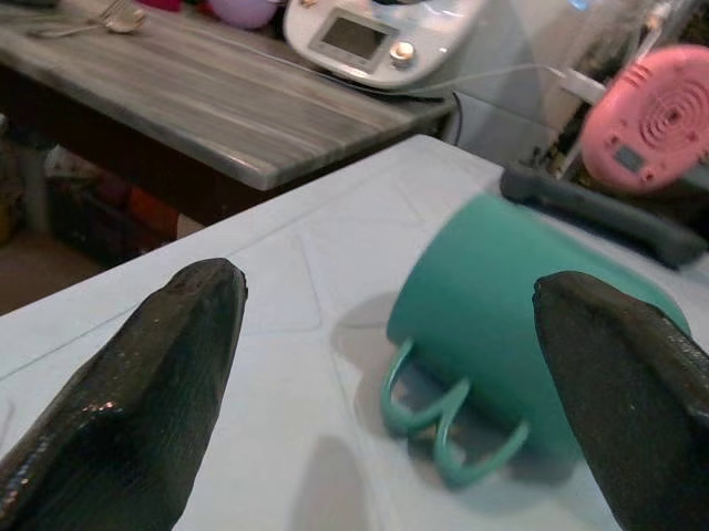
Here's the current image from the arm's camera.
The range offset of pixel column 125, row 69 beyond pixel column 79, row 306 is 27.2 centimetres.
